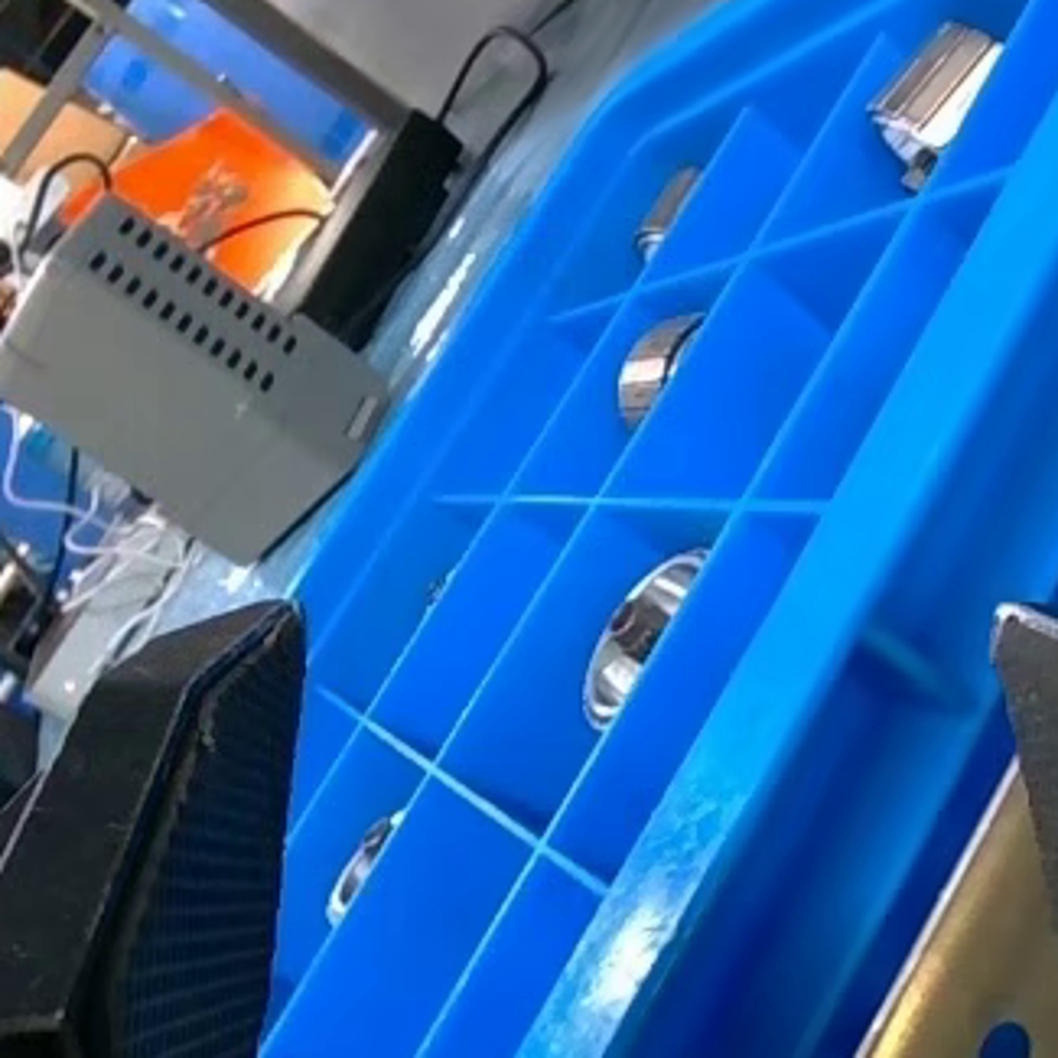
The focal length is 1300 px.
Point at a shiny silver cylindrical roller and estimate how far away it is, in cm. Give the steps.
Location: (655, 359)
Edge pixels: (622, 418), (676, 318)
Apparent size = sqrt((676 - 622)**2 + (418 - 318)**2) = 114 px
Real size ~ 2.3 cm
Distance = focal length * real size / apparent size = 1300 * 2.3 / 114 = 26.2 cm
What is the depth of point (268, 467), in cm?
67.9
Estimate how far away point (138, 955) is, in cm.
6.5
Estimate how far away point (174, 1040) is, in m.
0.069
